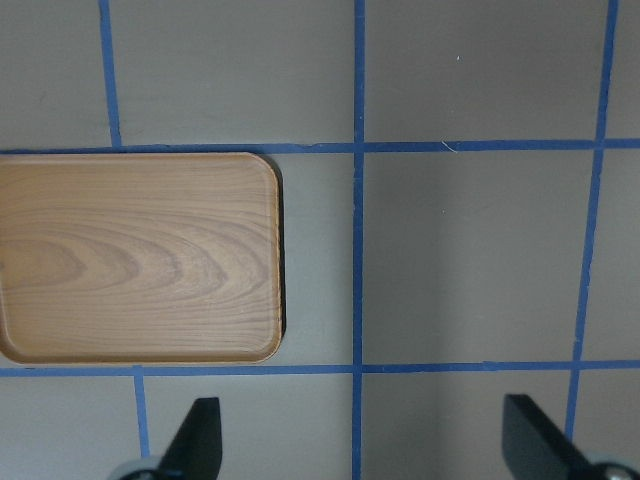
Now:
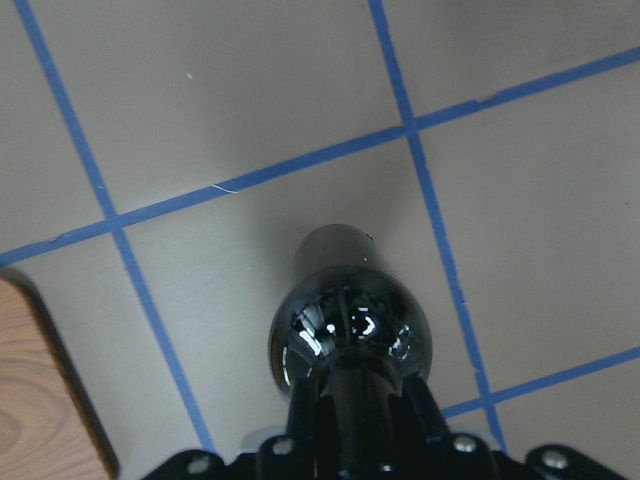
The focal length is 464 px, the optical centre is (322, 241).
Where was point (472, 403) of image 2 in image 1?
[563, 364]
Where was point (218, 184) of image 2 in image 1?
[446, 142]
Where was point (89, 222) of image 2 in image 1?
[341, 141]
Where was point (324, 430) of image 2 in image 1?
moved
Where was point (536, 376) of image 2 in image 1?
[617, 358]
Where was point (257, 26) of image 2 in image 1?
[519, 35]
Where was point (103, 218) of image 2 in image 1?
[353, 141]
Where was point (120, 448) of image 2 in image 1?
[294, 319]
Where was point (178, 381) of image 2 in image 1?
[357, 281]
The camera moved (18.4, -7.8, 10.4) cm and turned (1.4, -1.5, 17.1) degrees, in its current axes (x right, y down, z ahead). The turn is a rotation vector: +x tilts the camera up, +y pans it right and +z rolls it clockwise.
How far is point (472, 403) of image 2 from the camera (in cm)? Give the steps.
Same point in image 1: (563, 364)
Lens distortion: small
Corrected for the turn = (563, 364) rotated by (-1.4, 1.5, -17.1) degrees = (608, 298)
Disparity in x = 608 - 472 = 136 px
Pixels from centre = 608 - 322 = 286 px
Depth = (focal length × move right - pixels from centre × move ahead) / disparity = (464 × 18.4 - 286 × 10.4) / 136 = (8537.6 - 2974.4) / 136 = 5563.2 / 136 = 40.9 cm
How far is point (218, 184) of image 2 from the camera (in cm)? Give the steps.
Same point in image 1: (446, 142)
Lens distortion: small
Corrected for the turn = (446, 142) rotated by (-1.4, 1.5, -17.1) degrees = (425, 119)
Disparity in x = 425 - 218 = 207 px
Pixels from centre = 425 - 322 = 103 px
Depth = (focal length × move right - pixels from centre × move ahead) / disparity = (464 × 18.4 - 103 × 10.4) / 207 = (8537.6 - 1071.2) / 207 = 7466.4 / 207 = 36.1 cm
